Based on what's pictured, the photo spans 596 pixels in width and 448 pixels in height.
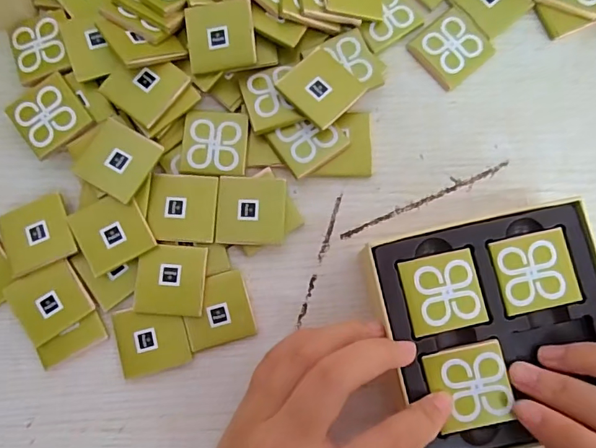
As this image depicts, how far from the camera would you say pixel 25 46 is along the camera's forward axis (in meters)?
0.26

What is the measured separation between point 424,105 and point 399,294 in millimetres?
115

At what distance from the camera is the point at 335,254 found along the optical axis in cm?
24.7

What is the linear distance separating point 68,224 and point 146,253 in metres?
0.04

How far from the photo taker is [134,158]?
237mm

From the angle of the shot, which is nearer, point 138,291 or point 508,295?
point 508,295

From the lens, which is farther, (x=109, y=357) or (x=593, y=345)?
(x=109, y=357)

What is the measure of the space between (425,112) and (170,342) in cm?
19.0

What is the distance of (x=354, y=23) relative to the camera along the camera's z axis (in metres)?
0.26

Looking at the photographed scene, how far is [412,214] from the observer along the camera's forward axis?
250 millimetres

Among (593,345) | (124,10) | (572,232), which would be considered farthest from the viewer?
(124,10)

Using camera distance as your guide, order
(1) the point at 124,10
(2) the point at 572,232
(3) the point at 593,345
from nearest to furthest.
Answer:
(3) the point at 593,345, (2) the point at 572,232, (1) the point at 124,10

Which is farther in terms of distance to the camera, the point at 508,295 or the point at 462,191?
the point at 462,191

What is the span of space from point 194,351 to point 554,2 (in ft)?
0.91

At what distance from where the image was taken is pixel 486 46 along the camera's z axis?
0.858 ft

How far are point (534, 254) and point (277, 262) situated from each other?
0.417ft

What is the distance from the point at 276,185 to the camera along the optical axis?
242 mm

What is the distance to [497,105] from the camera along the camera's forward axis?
260 millimetres

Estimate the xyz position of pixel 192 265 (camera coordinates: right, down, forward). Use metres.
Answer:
(-0.056, 0.022, 0.237)

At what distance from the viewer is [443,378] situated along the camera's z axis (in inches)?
8.00

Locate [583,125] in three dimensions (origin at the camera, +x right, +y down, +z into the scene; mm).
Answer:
(162, -56, 259)

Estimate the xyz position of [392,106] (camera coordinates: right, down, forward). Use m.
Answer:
(0.054, -0.067, 0.260)

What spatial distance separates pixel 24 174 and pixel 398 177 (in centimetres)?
21.1
